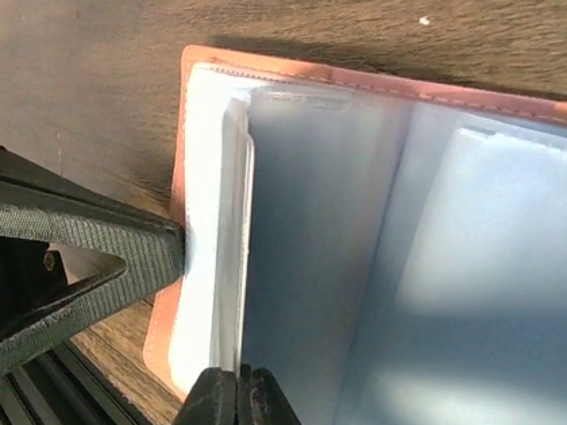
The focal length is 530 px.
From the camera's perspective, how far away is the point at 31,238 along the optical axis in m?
0.14

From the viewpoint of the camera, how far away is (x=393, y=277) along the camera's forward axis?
0.319 feet

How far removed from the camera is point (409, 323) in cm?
9.4

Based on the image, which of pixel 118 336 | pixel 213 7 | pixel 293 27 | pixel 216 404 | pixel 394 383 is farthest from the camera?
pixel 118 336

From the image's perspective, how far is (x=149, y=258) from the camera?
143mm

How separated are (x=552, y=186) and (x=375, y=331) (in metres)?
0.04

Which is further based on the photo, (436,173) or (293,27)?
(293,27)

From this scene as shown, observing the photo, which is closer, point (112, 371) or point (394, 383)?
point (394, 383)

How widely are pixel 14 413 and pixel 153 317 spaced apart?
0.18m

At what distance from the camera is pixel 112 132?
201 mm

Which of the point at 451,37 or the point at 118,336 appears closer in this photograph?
the point at 451,37

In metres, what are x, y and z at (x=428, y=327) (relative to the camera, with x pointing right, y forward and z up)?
(0.024, 0.092, -0.019)

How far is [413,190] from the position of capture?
9.4 cm

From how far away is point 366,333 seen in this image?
0.10m

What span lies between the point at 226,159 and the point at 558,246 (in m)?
0.07

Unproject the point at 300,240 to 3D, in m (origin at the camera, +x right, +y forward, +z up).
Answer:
(0.003, 0.109, -0.006)

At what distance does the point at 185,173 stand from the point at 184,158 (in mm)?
11

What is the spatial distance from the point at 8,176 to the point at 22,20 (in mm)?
178

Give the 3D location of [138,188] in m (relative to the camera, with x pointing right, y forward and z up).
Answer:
(-0.053, 0.187, 0.009)

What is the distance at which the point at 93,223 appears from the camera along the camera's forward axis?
0.14m

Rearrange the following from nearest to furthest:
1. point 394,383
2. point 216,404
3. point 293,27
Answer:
point 216,404
point 394,383
point 293,27

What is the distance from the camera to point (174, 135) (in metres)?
0.17

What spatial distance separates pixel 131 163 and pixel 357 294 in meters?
0.12
